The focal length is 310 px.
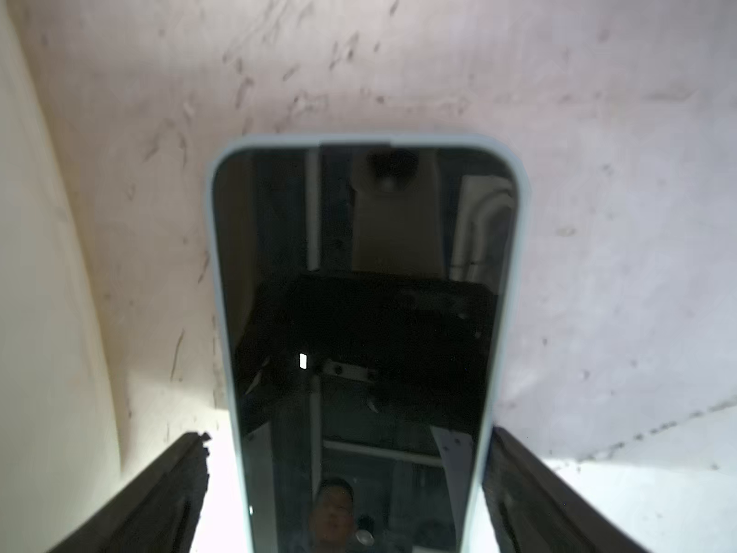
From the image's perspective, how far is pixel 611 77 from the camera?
0.07 metres

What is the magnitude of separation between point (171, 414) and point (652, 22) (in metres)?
0.16

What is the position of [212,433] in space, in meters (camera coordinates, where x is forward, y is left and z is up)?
(0.107, 0.056, -0.052)

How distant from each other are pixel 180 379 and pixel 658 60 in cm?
14.8

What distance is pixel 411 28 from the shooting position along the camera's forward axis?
69 millimetres

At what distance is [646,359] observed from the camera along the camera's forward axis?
9.0cm

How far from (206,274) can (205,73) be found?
0.05 m

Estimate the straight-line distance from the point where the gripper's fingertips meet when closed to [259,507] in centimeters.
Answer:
4.1

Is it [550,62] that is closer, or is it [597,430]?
[550,62]

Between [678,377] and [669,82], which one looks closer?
[669,82]

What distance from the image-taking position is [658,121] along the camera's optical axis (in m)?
0.07

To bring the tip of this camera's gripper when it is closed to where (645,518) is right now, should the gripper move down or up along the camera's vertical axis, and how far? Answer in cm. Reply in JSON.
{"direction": "down", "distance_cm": 2.1}

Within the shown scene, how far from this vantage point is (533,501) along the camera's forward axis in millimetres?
74

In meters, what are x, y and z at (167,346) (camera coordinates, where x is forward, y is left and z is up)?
(0.097, 0.066, -0.022)

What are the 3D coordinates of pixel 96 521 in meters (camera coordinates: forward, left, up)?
(0.058, 0.055, -0.046)

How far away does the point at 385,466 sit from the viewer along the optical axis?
0.320 ft

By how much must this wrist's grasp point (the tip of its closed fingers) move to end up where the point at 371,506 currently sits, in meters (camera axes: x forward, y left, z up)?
(0.007, -0.009, -0.020)

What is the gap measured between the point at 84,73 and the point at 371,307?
3.64 inches

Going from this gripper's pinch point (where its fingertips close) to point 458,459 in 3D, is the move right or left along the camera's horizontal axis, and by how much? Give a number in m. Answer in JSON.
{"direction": "right", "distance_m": 0.034}

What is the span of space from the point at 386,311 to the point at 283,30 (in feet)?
0.22

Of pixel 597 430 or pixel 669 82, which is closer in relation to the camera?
pixel 669 82

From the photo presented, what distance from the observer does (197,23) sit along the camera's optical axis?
69mm

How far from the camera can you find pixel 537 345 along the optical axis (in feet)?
0.30

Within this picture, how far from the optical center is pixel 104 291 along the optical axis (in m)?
0.09

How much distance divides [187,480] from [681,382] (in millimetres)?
135
